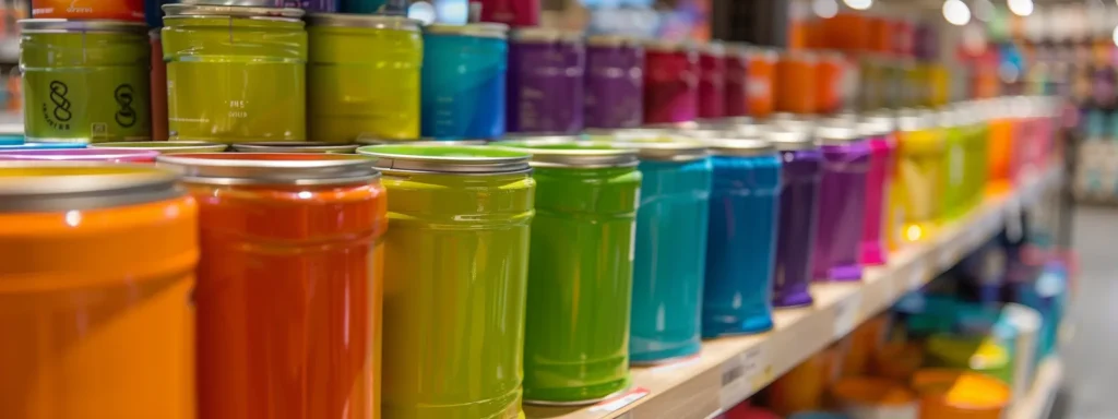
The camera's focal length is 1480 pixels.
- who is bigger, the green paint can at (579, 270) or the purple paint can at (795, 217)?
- The green paint can.
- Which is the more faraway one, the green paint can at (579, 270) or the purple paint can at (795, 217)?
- The purple paint can.
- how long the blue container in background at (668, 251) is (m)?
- 0.2 meters.
